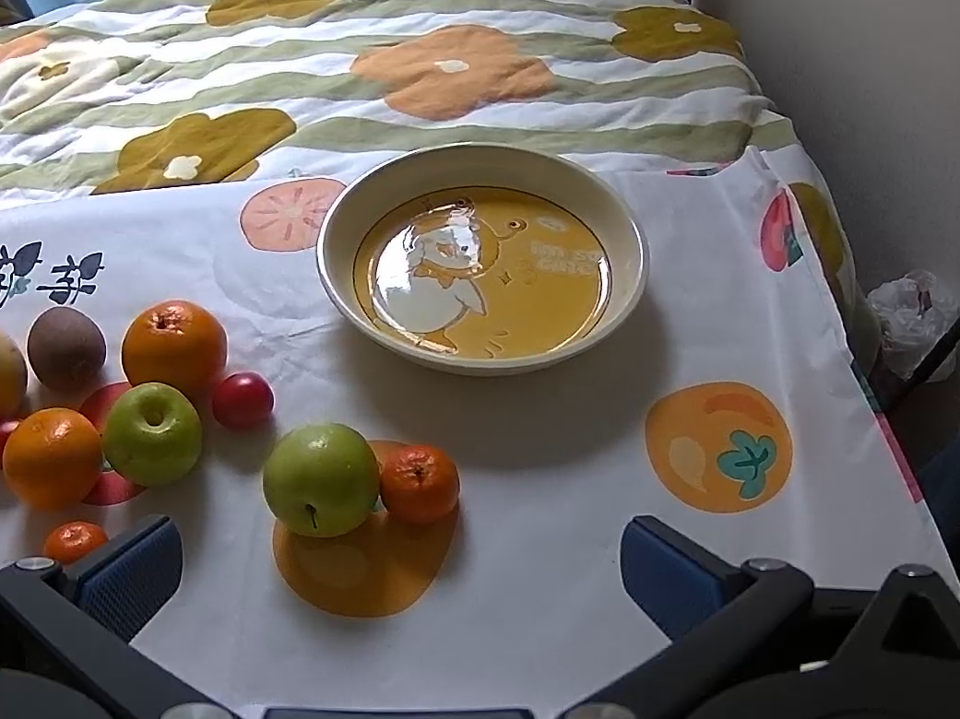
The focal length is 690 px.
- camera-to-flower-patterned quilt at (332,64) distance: 96.4 cm.
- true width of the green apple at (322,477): 5.3 cm.
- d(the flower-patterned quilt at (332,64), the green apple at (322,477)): 82.7 cm.
